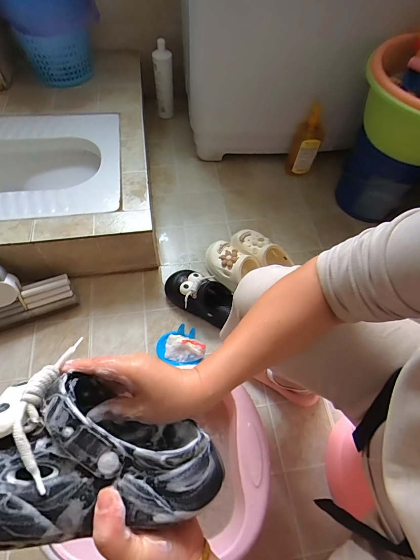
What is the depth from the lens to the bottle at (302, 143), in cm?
99.3
